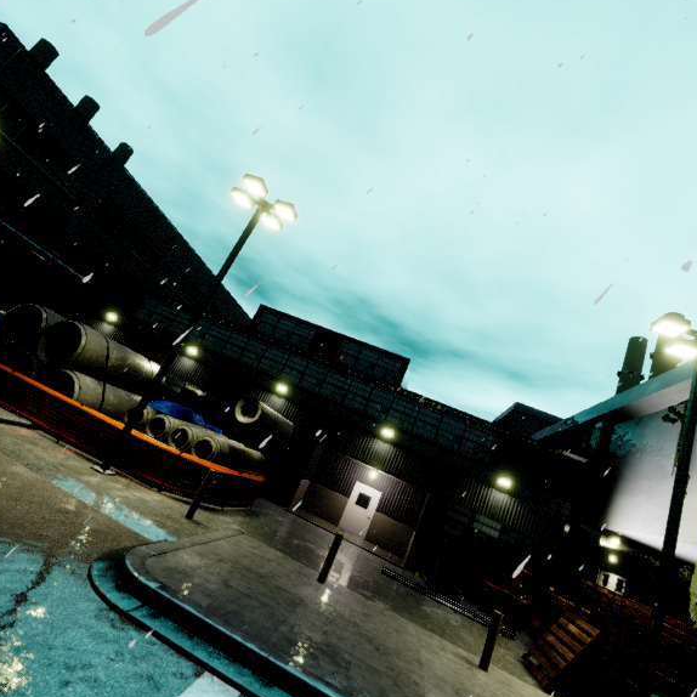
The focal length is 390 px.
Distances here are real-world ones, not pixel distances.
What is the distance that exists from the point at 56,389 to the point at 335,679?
15.7m

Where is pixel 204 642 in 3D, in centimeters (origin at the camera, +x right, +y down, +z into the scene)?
(-197, 403, 532)

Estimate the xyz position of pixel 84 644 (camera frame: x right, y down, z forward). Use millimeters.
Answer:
(-2987, 3352, 4431)

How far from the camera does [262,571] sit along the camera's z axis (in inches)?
333

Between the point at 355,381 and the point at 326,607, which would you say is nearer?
the point at 326,607

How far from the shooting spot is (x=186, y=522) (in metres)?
9.99

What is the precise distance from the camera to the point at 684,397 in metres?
13.9

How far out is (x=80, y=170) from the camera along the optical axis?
25144 millimetres

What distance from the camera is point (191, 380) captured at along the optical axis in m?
22.1

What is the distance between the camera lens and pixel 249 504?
48.2ft

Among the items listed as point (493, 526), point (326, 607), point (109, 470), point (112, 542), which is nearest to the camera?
point (112, 542)

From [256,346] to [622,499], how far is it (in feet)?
62.4

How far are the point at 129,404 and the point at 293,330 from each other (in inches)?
438

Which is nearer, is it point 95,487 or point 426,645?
point 426,645

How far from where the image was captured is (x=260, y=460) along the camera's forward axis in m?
19.2

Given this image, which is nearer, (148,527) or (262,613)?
(262,613)

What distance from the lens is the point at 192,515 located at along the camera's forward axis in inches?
410

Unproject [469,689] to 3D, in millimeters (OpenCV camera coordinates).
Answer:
(2255, 6359, 7131)

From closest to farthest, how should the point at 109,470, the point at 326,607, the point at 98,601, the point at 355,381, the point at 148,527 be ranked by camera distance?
the point at 98,601
the point at 326,607
the point at 148,527
the point at 109,470
the point at 355,381

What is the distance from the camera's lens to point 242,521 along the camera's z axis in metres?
12.7

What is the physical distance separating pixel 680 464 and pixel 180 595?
445 inches

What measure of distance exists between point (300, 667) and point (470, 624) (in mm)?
9903

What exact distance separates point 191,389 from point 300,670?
18815mm
